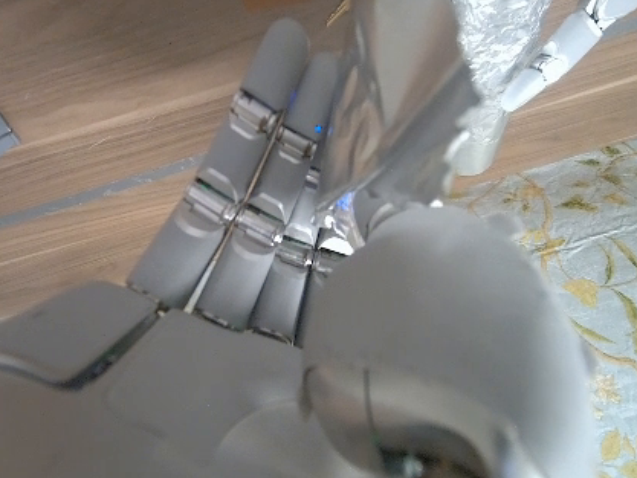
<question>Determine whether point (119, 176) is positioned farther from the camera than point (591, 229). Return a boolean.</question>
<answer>false</answer>
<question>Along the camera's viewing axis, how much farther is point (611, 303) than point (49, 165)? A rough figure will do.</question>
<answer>It's 141 mm deeper.</answer>
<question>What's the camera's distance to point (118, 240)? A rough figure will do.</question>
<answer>It's about 505 mm away.</answer>
